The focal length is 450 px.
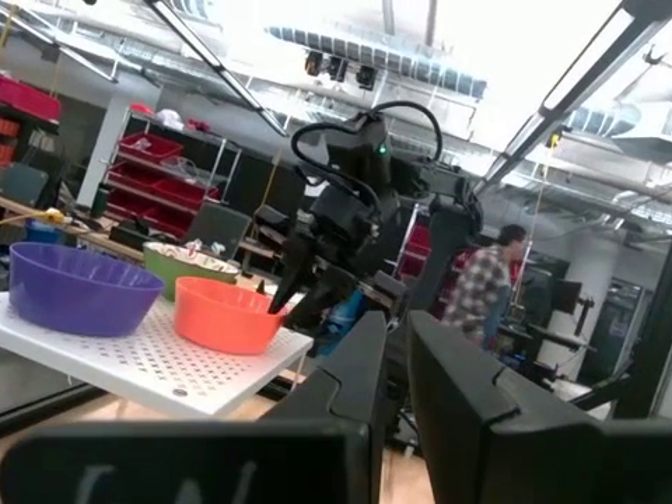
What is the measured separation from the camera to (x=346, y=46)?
3727 millimetres

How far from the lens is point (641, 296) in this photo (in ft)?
14.069

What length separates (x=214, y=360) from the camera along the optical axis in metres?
0.409

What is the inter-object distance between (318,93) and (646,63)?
273.6cm

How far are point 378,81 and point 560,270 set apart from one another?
2.584m

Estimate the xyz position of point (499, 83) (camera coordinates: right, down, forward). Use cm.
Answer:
(126.5, -130.6, 345.0)

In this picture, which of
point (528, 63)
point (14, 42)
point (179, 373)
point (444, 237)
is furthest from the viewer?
point (14, 42)

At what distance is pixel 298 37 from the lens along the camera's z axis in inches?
150.99

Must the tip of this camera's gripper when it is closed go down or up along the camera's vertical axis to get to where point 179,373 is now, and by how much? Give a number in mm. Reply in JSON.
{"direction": "down", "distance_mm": 74}

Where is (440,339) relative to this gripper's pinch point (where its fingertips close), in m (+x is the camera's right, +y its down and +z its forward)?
(0.005, -0.003, -0.022)

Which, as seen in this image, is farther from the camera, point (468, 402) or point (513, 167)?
point (513, 167)

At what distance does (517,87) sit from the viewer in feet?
11.311

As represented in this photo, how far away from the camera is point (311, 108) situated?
15.358 ft

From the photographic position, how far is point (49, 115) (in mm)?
2796

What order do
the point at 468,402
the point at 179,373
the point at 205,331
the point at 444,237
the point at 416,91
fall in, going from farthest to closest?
1. the point at 416,91
2. the point at 444,237
3. the point at 205,331
4. the point at 179,373
5. the point at 468,402

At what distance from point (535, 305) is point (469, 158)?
156.4cm

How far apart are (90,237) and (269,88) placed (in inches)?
118.35

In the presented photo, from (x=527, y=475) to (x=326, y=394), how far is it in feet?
0.095

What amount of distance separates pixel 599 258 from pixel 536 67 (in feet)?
6.969

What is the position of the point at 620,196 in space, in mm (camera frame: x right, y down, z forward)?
(2846, -553, 4367)

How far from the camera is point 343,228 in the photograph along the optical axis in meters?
0.466

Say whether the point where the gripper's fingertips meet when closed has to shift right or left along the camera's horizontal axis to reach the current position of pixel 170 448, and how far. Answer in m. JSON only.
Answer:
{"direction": "left", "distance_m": 0.028}

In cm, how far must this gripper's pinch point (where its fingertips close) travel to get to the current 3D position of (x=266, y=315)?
35.5

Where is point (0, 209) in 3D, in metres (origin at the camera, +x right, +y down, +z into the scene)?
(-1.915, -0.244, 2.667)

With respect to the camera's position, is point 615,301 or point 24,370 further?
point 615,301

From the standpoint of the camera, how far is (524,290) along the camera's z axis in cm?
430.1

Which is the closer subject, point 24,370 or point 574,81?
point 24,370
